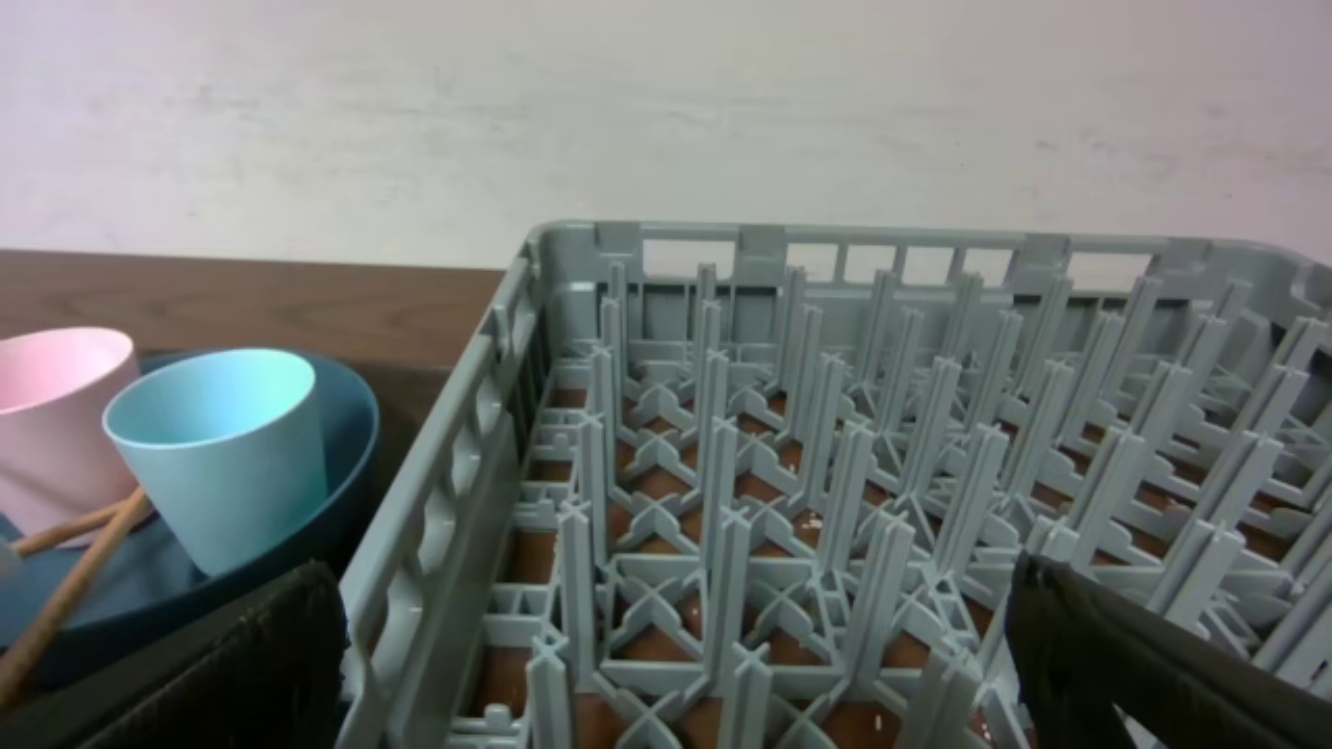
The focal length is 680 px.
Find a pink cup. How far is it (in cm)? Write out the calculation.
Position in the image: (71, 365)
Edge pixels: (69, 329), (69, 519)
Apparent size = 519 - 329 = 190 px
Physical size ≈ 8.7 cm
Depth = focal length * physical size / apparent size = 680 * 8.7 / 190 = 31.1 cm
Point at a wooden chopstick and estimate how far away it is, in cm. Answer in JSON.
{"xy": [34, 643], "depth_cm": 21.1}
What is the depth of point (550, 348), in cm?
43.3
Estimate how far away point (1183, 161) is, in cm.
52.0
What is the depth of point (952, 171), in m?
0.537
